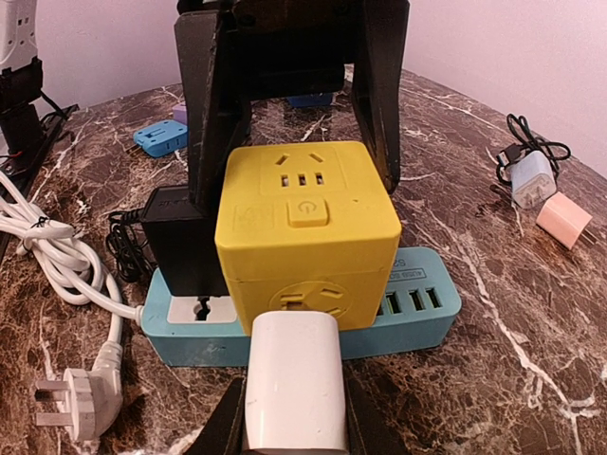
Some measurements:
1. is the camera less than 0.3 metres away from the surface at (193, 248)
Yep
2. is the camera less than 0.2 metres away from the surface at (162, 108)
Nope
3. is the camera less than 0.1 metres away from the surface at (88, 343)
Nope
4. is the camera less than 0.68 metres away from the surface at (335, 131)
Yep
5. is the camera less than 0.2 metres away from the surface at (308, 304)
Yep
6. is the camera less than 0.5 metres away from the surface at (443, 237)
Yep
